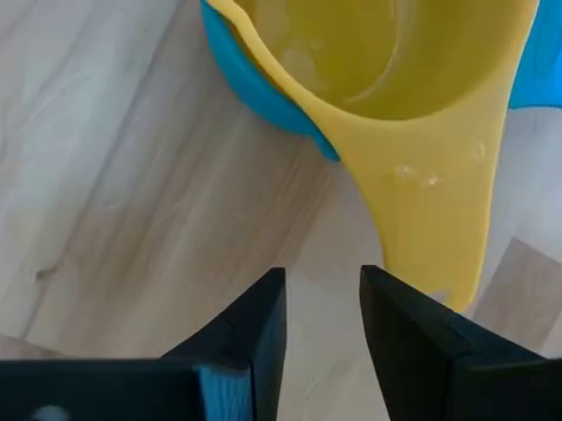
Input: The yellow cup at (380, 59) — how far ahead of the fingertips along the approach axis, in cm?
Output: 4.6 cm from the fingertips.
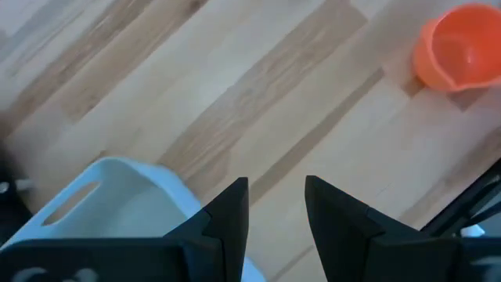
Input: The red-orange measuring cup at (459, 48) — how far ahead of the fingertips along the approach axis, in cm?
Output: 19.2 cm from the fingertips.
